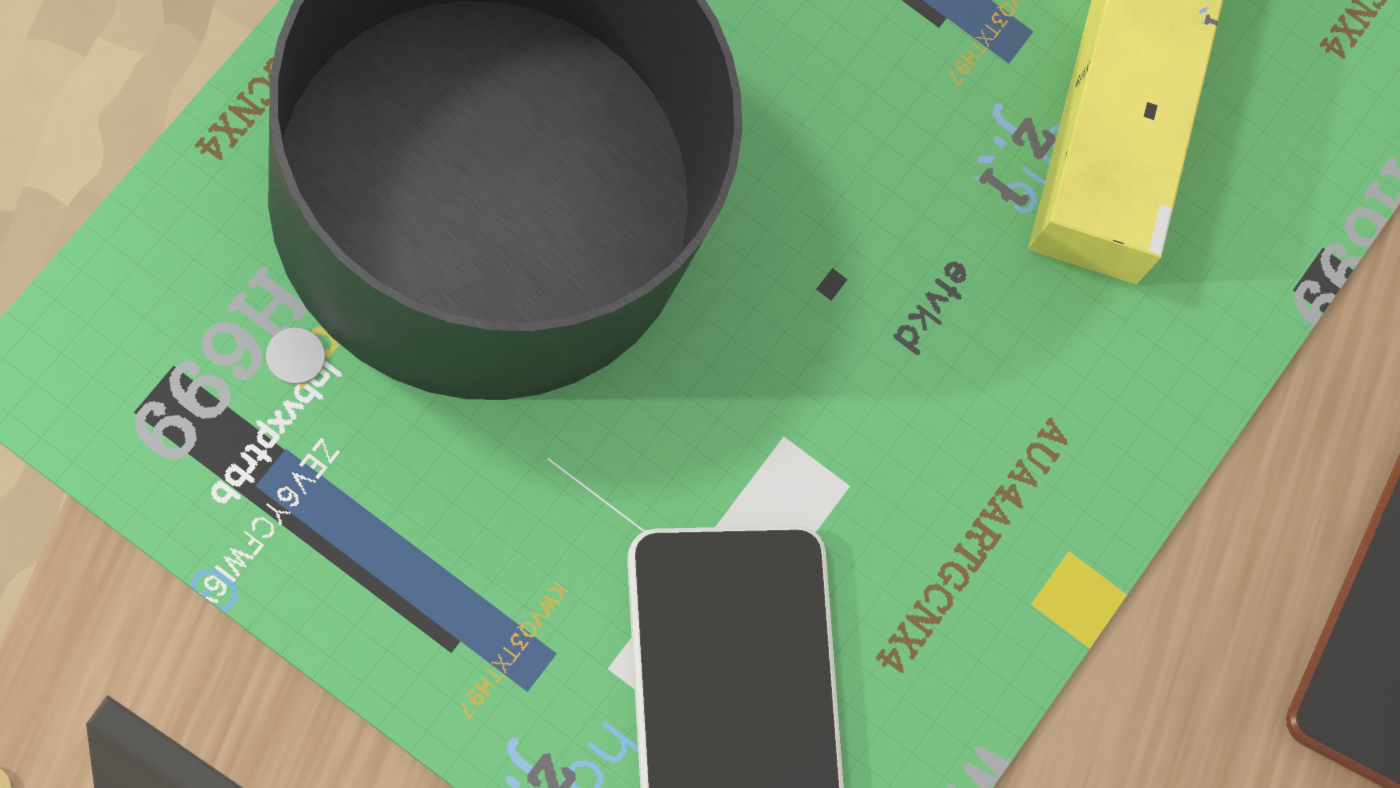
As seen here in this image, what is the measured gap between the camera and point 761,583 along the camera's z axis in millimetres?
1183

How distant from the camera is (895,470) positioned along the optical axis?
1.21m

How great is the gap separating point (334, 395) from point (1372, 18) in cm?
45.8

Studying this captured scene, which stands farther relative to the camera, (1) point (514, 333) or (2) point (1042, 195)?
(2) point (1042, 195)

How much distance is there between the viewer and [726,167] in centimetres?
114.0

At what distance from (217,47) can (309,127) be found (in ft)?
2.52

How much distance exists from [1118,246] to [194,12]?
896 mm

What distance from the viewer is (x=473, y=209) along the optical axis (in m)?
1.21

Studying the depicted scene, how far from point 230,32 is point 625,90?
2.546 ft

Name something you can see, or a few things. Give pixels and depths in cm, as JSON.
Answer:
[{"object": "coin", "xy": [295, 355], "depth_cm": 118.5}]

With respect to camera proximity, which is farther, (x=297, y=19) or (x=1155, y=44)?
(x=1155, y=44)

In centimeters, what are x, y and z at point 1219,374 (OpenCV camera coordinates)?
(20.5, -0.8, 124.6)

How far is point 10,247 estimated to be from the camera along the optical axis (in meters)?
1.90

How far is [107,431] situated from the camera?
1168 mm

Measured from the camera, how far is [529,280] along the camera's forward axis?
3.959 feet

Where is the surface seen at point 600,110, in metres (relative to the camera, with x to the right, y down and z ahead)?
(-0.039, -0.111, 1.231)

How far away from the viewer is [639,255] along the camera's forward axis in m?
1.22
